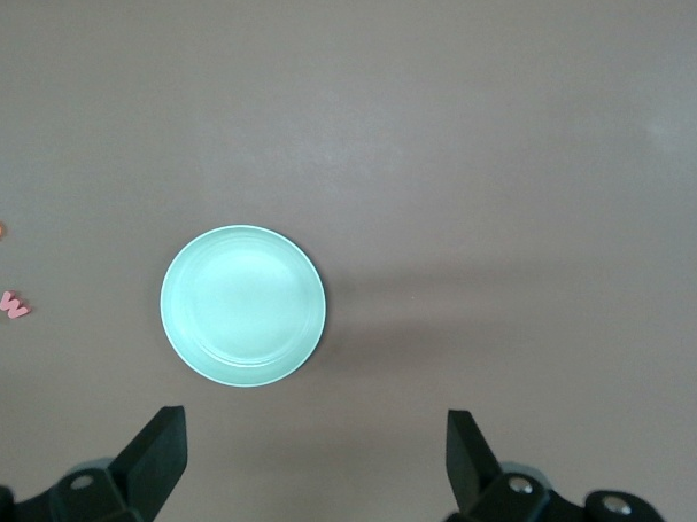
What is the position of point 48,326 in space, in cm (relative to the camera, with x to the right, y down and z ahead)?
(-38.3, 8.4, 56.4)

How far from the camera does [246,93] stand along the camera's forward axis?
0.526 metres

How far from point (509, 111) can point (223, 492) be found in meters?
0.603

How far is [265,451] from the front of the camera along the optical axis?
1.892 feet

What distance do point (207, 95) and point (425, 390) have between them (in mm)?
450

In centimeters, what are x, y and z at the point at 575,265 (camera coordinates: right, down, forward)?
(27.9, 0.6, 54.2)

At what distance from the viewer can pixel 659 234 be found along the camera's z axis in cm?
53.7

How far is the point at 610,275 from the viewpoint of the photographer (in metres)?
0.543

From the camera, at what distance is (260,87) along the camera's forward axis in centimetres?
52.5

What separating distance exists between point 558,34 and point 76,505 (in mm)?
604

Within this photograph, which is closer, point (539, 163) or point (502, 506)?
point (502, 506)

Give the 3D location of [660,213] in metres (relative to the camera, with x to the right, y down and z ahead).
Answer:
(0.380, -0.057, 0.534)

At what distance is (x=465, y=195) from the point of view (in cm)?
53.5

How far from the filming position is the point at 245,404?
1.870ft

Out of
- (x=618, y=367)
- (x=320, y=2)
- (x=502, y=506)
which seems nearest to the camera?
(x=502, y=506)

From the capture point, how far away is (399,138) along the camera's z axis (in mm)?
529

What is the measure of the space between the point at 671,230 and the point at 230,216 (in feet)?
1.769

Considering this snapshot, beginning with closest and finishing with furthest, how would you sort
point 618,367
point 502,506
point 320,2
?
point 502,506
point 320,2
point 618,367

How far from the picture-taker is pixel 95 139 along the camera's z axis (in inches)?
21.07

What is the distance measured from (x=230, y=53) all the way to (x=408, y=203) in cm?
27.6

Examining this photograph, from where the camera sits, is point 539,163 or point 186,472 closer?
point 539,163
